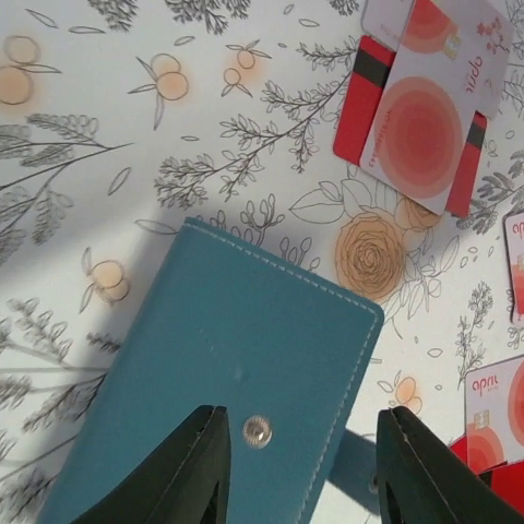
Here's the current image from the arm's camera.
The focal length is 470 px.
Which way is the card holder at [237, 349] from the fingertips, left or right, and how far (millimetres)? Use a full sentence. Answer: The lateral offset of the card holder at [237, 349] from the gripper fingertips is 21 mm left.
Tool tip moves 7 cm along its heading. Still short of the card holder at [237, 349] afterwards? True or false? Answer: false
